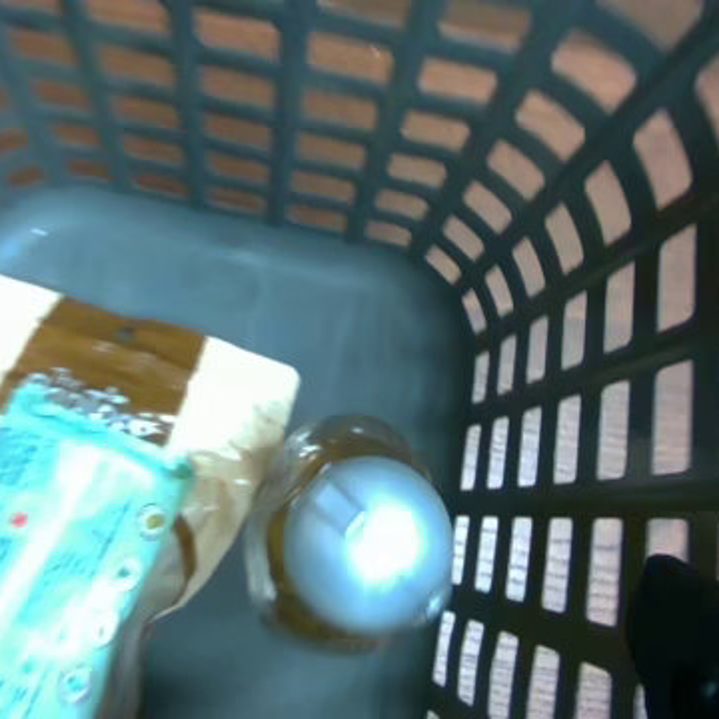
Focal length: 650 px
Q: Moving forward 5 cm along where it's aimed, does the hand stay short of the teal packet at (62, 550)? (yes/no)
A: yes
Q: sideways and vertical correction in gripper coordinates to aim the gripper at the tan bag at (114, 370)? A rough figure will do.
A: 7 cm to the left, 5 cm down
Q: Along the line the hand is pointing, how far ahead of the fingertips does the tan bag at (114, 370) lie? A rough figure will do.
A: 17 cm
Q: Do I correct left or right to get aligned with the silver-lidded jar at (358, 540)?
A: right
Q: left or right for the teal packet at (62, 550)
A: left
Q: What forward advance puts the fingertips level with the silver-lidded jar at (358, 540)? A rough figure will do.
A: 2 cm
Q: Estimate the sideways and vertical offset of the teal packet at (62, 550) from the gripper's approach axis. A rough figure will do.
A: 8 cm to the left, 9 cm down
